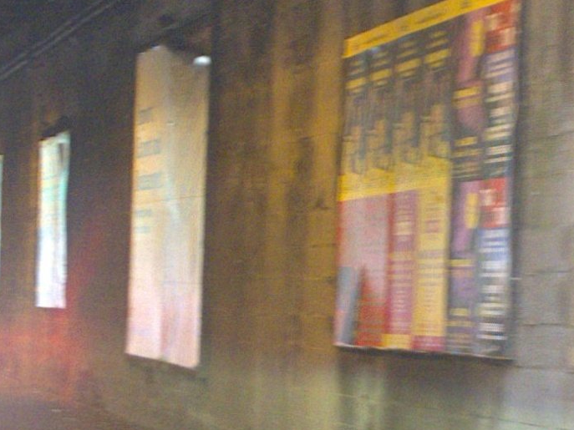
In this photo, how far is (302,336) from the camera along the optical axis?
18579 millimetres

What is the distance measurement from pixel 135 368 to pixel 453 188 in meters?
11.4

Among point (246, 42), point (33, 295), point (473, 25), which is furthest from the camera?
point (33, 295)

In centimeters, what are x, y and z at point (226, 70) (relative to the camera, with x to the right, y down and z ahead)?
(-44, -106, 2128)

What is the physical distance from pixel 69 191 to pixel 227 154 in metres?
10.2

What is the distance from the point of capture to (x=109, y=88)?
2845cm

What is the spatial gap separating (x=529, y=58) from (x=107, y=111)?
15268mm

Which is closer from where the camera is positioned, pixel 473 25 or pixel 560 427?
pixel 560 427

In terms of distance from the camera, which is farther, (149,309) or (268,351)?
(149,309)

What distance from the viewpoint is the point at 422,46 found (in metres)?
15.7

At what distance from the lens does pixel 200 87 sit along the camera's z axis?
2245 cm

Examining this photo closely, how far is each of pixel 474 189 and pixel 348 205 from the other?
298 centimetres

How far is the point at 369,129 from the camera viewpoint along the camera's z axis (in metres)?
17.0

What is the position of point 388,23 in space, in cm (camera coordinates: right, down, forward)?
(58, -110, 1662)

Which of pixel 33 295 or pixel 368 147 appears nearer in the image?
pixel 368 147

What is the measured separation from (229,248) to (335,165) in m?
3.40

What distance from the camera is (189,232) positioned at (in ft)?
75.3

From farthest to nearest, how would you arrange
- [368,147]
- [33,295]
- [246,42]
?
[33,295] > [246,42] > [368,147]

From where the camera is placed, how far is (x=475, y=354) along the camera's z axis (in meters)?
14.3

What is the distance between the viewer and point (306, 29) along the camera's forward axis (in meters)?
18.9

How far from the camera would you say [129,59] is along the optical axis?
2711 cm

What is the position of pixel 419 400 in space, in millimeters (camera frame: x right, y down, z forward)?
(716, 995, 15434)

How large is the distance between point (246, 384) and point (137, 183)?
19.9ft
